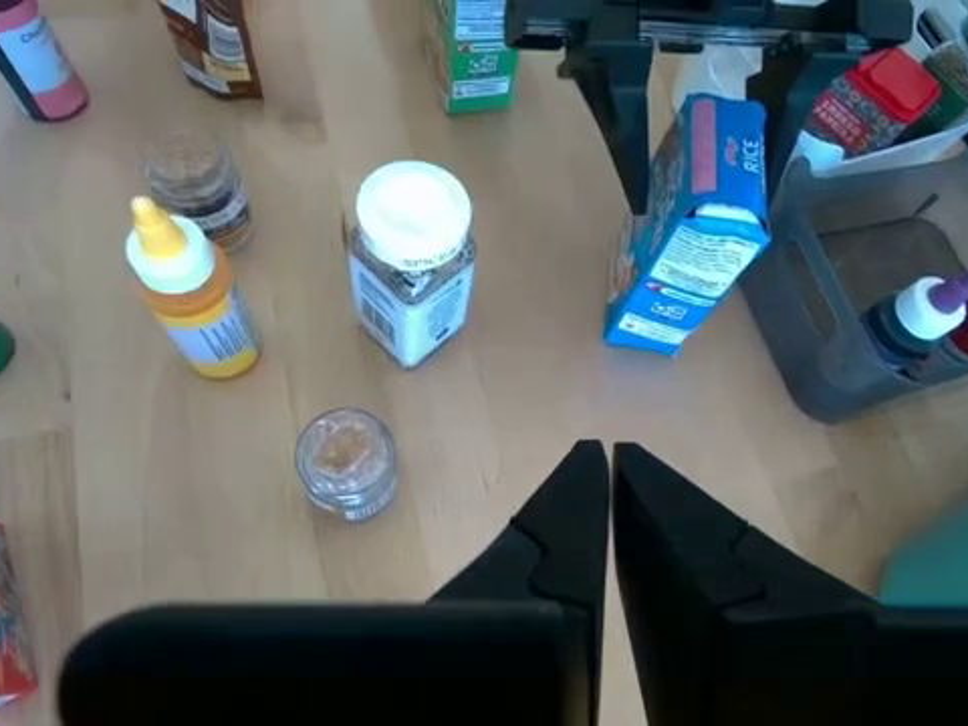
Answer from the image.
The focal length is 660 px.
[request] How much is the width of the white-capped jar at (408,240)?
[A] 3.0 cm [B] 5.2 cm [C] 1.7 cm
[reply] B
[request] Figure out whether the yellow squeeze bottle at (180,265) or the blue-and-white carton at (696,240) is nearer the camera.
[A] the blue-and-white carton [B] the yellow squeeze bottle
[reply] B
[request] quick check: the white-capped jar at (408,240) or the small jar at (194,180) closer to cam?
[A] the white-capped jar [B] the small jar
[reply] A
